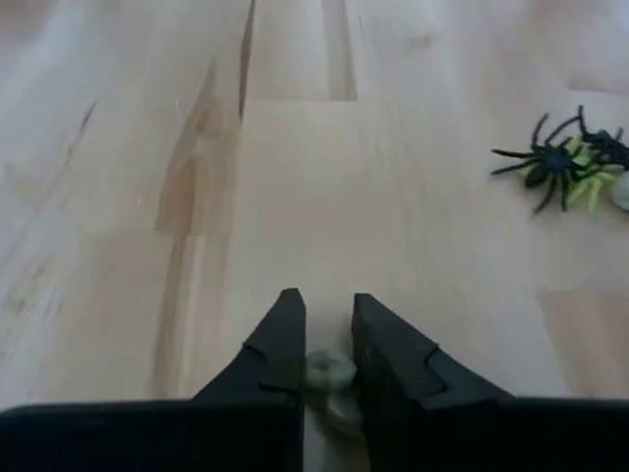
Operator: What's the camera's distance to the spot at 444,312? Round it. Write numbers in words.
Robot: five inches
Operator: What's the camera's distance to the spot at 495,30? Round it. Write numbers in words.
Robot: eight inches
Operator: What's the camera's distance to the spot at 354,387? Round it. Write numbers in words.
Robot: four inches
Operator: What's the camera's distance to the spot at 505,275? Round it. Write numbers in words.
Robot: five inches
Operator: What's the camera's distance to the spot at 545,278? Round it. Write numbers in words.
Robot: five inches
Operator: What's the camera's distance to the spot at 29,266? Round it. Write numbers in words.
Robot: four inches
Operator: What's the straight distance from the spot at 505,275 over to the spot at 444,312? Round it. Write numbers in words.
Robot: one inch
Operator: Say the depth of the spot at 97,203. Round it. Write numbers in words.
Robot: five inches
